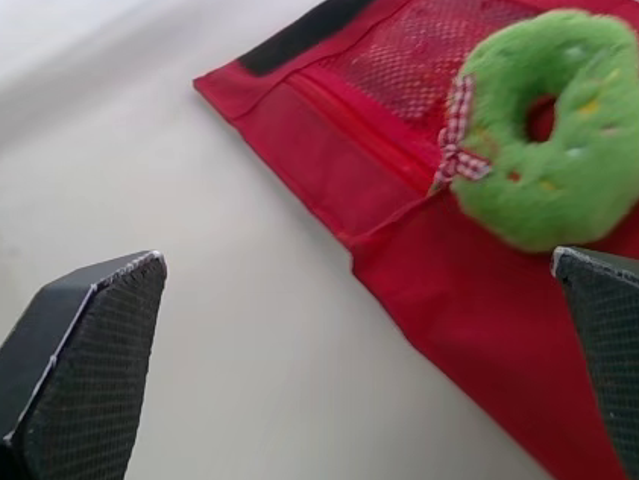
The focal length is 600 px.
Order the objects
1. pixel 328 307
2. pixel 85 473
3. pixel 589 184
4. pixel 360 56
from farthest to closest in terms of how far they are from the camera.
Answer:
pixel 360 56 > pixel 328 307 > pixel 589 184 > pixel 85 473

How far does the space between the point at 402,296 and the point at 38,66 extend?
330 millimetres

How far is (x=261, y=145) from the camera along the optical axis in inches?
11.20

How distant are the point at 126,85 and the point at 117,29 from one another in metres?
0.07

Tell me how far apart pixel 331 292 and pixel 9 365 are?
0.17 meters

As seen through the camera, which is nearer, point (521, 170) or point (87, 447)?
point (87, 447)

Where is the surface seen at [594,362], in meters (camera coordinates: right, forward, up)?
(0.042, 0.093, -0.019)

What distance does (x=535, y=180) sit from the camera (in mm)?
170

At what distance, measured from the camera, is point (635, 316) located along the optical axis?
8.0 cm

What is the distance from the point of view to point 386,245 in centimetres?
21.6

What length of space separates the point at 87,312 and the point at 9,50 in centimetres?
43.9

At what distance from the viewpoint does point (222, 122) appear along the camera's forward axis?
1.013ft

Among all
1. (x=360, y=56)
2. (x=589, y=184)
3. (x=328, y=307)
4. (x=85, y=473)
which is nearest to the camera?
(x=85, y=473)

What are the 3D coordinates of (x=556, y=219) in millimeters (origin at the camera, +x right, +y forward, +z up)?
(66, 168, 6)

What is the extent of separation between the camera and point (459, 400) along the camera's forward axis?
0.599 ft

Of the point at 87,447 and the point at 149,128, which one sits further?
the point at 149,128

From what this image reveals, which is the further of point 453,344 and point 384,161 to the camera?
point 384,161

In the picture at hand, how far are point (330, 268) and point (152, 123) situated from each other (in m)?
0.16

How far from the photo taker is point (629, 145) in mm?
162

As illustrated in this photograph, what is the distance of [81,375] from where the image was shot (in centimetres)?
6.6

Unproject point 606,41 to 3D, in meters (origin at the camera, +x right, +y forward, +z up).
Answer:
(0.083, 0.174, 0.058)

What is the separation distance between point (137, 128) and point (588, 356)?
0.29 meters

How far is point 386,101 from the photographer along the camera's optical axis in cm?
27.1
